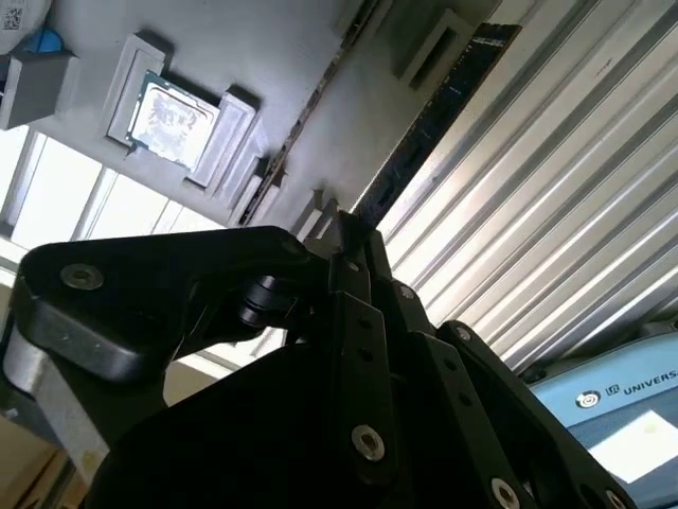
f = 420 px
Question: Camera distance of the square metal-topped processor chip near <171, 111>, in mm? Digits only.
Answer: 206

Question: Under 240 mm from the camera, the ram near <434, 127>? Answer yes or no.
Answer: Yes.

Question: What's the distance between the square metal-topped processor chip near <171, 111> and pixel <48, 97>, in mm? Digits only.
Answer: 58

Question: Please tell me the depth of pixel <20, 303> as seen from the camera. Give it in mm. Digits only.
Answer: 66

Question: Which of the two, pixel <608, 100> or pixel <173, 30>, is further from the camera?
Answer: pixel <608, 100>

Question: Quick one: pixel <109, 265> or pixel <256, 135>, which is farther out from the camera?
Answer: pixel <256, 135>

Question: Measure the straight-line distance from the ram near <434, 127> to pixel <173, 30>. Give it in mm. Digits only.
Answer: 141

